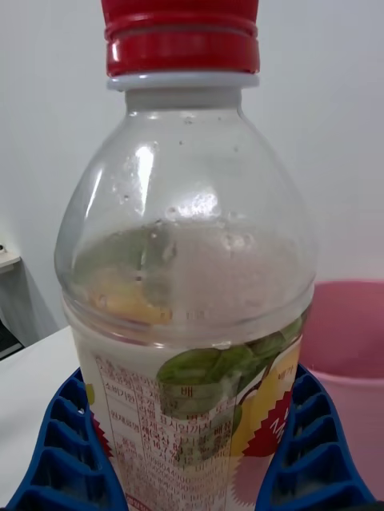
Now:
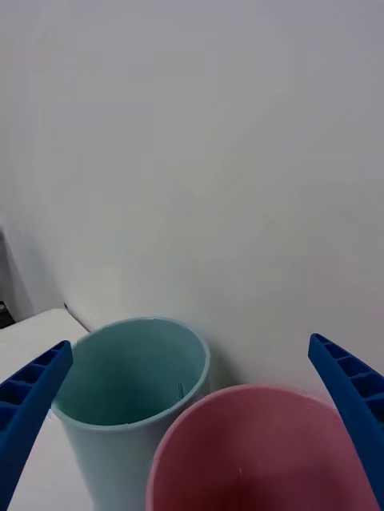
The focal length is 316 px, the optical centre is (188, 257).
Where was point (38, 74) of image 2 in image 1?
[75, 94]
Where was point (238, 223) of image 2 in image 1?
[279, 159]
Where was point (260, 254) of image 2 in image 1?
[301, 178]
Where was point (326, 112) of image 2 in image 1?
[341, 54]
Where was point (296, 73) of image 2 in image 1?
[315, 32]
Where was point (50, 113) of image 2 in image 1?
[88, 125]
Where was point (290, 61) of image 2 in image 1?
[309, 25]
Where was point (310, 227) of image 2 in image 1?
[340, 142]
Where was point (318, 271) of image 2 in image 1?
[351, 174]
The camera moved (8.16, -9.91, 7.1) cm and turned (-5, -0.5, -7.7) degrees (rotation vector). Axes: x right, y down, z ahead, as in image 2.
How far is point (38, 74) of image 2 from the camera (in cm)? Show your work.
Same point in image 1: (75, 94)
Lens distortion: too large to triangulate
Estimated depth ~ 52.6 cm
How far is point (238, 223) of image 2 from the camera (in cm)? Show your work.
Same point in image 1: (279, 159)
Lens distortion: small
Corrected for the turn = (279, 159) rotated by (5, 0.5, 7.7) degrees = (299, 142)
Disparity in y = 142 - 223 = -81 px
Pixels from centre = 142 - 257 = -115 px
Depth = (focal length * move down - pixels from centre * move ahead) / disparity = (316 * (-9.91) - (-115) * 7.1) / (-81) = (-3131.56 - (-816.5)) / (-81) = -2315.06 / (-81) = 28.6 cm
